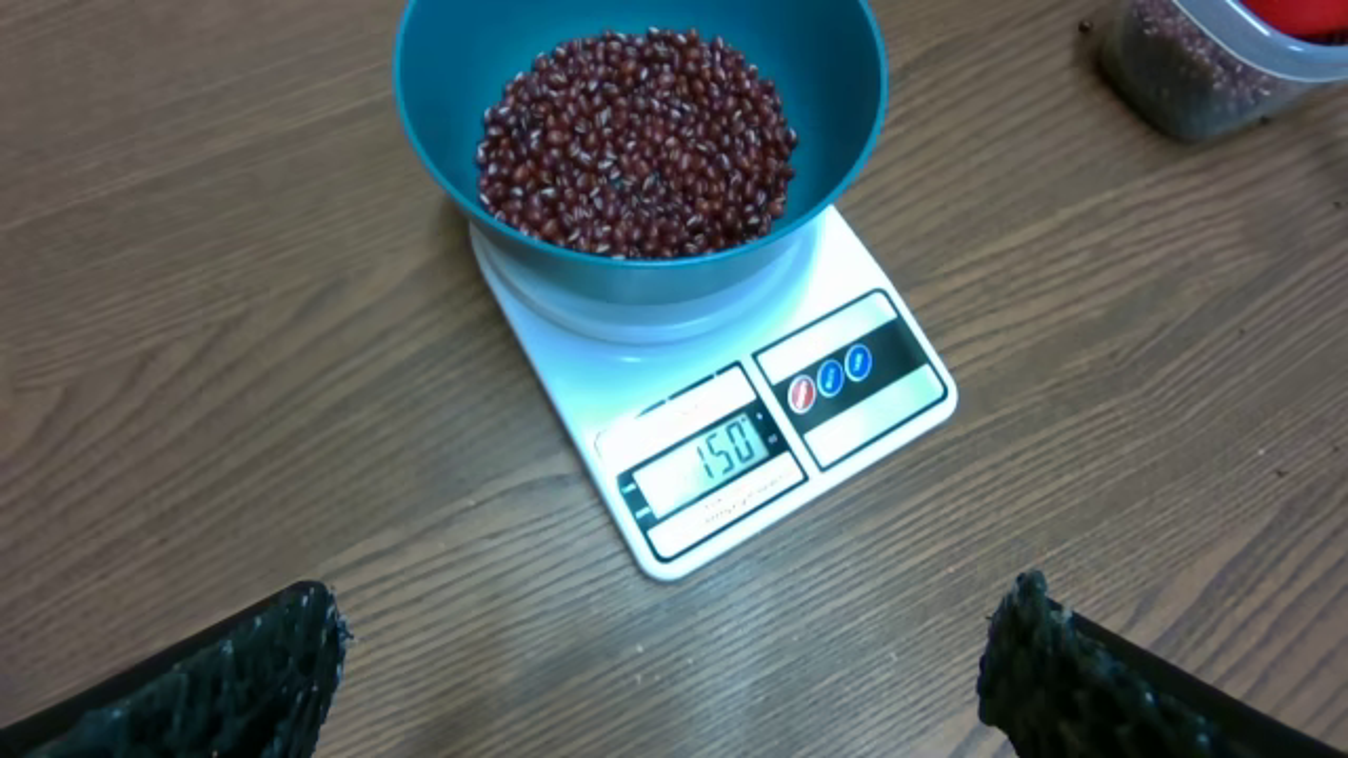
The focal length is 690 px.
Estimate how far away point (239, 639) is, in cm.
7.5
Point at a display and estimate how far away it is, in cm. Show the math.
Pixel: (727, 449)
Opposite edges: (646, 496), (757, 432)
Apparent size = √((757 − 646)² + (496 − 432)²) = 128 px
Physical size ≈ 5.1 cm
Distance from the camera = focal length × physical size / apparent size = 690 × 5.1 / 128 = 27.5 cm
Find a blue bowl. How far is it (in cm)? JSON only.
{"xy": [470, 43], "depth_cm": 25.9}
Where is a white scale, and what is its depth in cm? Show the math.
Pixel: (742, 392)
Opposite edges: (558, 414), (862, 246)
Apparent size = √((862 − 558)² + (414 − 246)²) = 347 px
Physical size ≈ 15.0 cm
Distance from the camera = focal length × physical size / apparent size = 690 × 15.0 / 347 = 29.8 cm
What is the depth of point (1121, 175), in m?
0.352
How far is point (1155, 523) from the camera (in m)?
0.286
